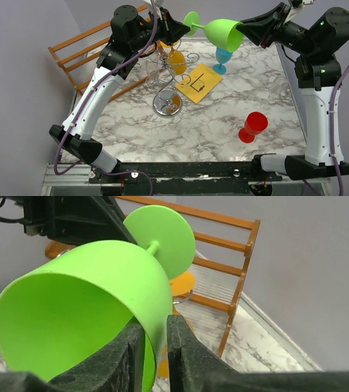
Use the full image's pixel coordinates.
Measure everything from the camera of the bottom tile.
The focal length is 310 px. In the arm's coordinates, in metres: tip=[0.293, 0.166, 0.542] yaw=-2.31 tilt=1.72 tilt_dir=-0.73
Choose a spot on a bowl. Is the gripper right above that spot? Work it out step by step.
Bowl: pixel (77, 311)
Spot straight below the gripper: (157, 319)
Offset right in the image ≈ -0.051 m
Offset up in the image ≈ 0.032 m
Image right, in the arm's axes = (cos(yaw), sin(yaw)) = (cos(-2.31), sin(-2.31)) = (-0.674, -0.739)
Image up, in the arm's axes = (-sin(yaw), cos(yaw)) = (0.739, -0.674)
Move = offset right × image right + offset up × image up = -0.051 × (-0.674, -0.739) + 0.032 × (0.739, -0.674) = (0.058, 0.016) m
Goal = tip + move = (0.293, 0.166) + (0.058, 0.016) = (0.351, 0.182) m
Length of the move = √(0.058² + 0.016²) = 0.060 m
Lined up (within 0.02 m)? 0.060 ≥ 0.02, so no
